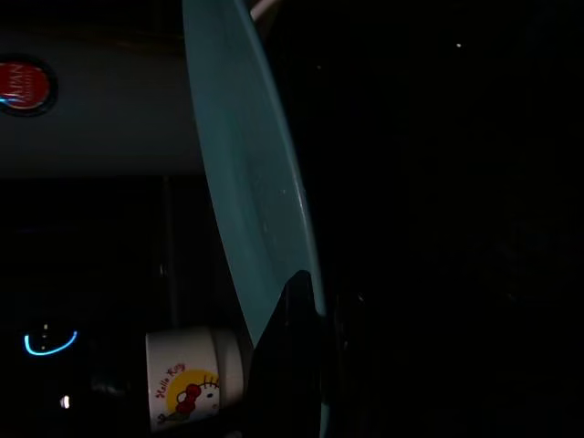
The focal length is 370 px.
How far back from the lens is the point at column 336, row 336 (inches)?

I'd say 3.0 inches.

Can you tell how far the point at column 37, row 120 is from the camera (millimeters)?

It's about 312 millimeters away.

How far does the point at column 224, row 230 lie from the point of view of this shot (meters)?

0.248 meters, roughly.

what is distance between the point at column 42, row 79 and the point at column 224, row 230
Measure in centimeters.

My estimate is 21.3 centimeters.

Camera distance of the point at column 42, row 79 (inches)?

It's about 12.1 inches away.

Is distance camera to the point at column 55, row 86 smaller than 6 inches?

No

